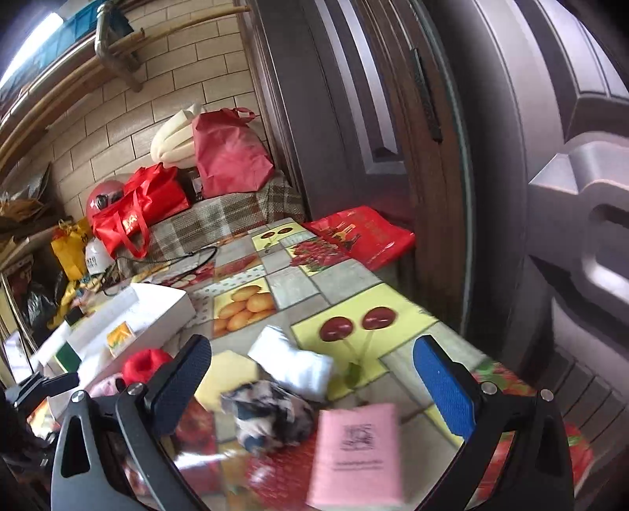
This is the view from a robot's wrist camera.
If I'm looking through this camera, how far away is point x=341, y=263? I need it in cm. 36.4 centimeters
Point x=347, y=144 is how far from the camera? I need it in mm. 758 millimeters
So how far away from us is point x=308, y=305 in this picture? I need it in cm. 30.3 centimeters
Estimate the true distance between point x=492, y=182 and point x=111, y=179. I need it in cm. 127.8 centimeters
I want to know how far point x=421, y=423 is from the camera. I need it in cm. 12.9 centimeters
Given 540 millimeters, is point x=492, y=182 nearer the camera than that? yes
